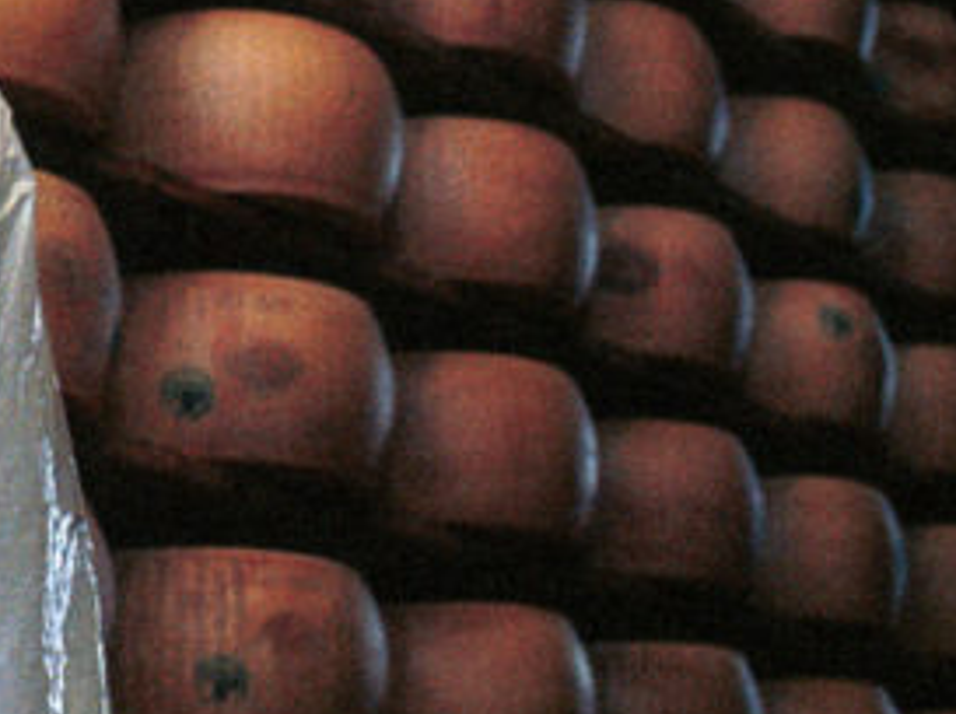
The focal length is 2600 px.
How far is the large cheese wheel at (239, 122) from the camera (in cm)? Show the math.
Edges: (114, 120), (402, 120)
Actual span ~ 31.8 cm
Span in the image = 402 - 114 = 288 px
Depth = focal length * actual span / span in the image = 2600 * 31.8 / 288 = 287.1 cm
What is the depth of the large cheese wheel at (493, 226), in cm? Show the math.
Edges: (390, 216), (597, 216)
Actual span ~ 25.2 cm
Span in the image = 597 - 390 = 207 px
Depth = focal length * actual span / span in the image = 2600 * 25.2 / 207 = 316.5 cm
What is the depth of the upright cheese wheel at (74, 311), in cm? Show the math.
Edges: (51, 172), (94, 422)
Actual span ~ 24.5 cm
Span in the image = sqrt((94 - 51)**2 + (422 - 172)**2) = 254 px
Depth = focal length * actual span / span in the image = 2600 * 24.5 / 254 = 250.8 cm
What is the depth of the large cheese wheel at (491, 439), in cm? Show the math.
Edges: (386, 451), (598, 451)
Actual span ~ 25.2 cm
Span in the image = 598 - 386 = 212 px
Depth = focal length * actual span / span in the image = 2600 * 25.2 / 212 = 309.1 cm
